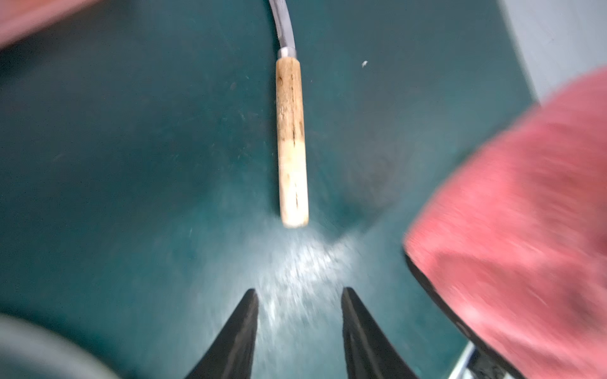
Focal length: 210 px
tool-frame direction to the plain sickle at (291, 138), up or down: Up.
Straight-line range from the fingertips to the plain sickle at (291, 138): 0.109 meters.
